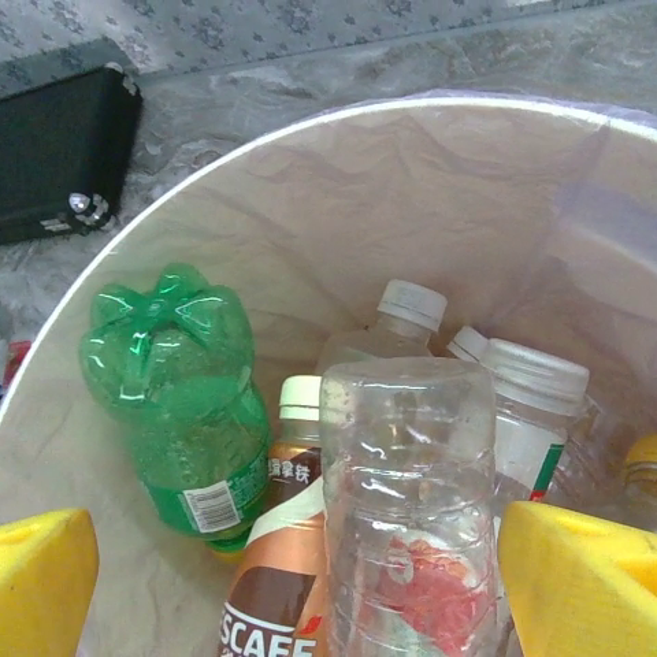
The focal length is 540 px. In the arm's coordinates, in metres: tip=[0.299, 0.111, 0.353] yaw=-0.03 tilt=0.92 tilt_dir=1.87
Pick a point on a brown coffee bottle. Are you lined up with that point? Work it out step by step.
Brown coffee bottle: at (275, 602)
Where the gripper would land if lowered straight down: (414, 542)
Offset right in the image ≈ -0.049 m
Offset up in the image ≈ -0.017 m
Image right, in the arm's axes = (cos(yaw), sin(yaw)) = (cos(-0.03), sin(-0.03)) = (1.000, -0.030)
Image up, in the arm's axes = (-sin(yaw), cos(yaw)) = (0.030, 1.000)
Move = offset right * image right + offset up * image up = -0.049 * (1.000, -0.030) + (-0.017) * (0.030, 1.000) = (-0.050, -0.016) m
Goal = tip + move = (0.299, 0.111) + (-0.050, -0.016) = (0.249, 0.095) m
Length of the move = sqrt((-0.050)^2 + (-0.016)^2) = 0.052 m
Lined up (within 0.02 m)? 0.052 >= 0.02, so no
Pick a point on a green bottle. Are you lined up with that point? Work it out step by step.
Green bottle: at (179, 397)
Where the gripper would land if lowered straight down: (414, 542)
Offset right in the image ≈ -0.067 m
Offset up in the image ≈ 0.048 m
Image right, in the arm's axes = (cos(yaw), sin(yaw)) = (cos(-0.03), sin(-0.03)) = (1.000, -0.030)
Image up, in the arm's axes = (-sin(yaw), cos(yaw)) = (0.030, 1.000)
Move = offset right * image right + offset up * image up = -0.067 * (1.000, -0.030) + 0.048 * (0.030, 1.000) = (-0.066, 0.050) m
Goal = tip + move = (0.299, 0.111) + (-0.066, 0.050) = (0.233, 0.161) m
Length of the move = sqrt((-0.066)^2 + 0.050^2) = 0.083 m
Lined up (within 0.02 m)? 0.083 >= 0.02, so no
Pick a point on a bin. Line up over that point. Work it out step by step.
Bin: at (304, 178)
Where the gripper would land if lowered straight down: (414, 542)
Offset right in the image ≈ -0.018 m
Offset up in the image ≈ 0.125 m
Image right, in the arm's axes = (cos(yaw), sin(yaw)) = (cos(-0.03), sin(-0.03)) = (1.000, -0.030)
Image up, in the arm's axes = (-sin(yaw), cos(yaw)) = (0.030, 1.000)
Move = offset right * image right + offset up * image up = -0.018 * (1.000, -0.030) + 0.125 * (0.030, 1.000) = (-0.014, 0.126) m
Goal = tip + move = (0.299, 0.111) + (-0.014, 0.126) = (0.285, 0.237) m
Length of the move = sqrt((-0.014)^2 + 0.126^2) = 0.127 m
Lined up before moving (within 0.02 m)? 0.127 >= 0.02, so no
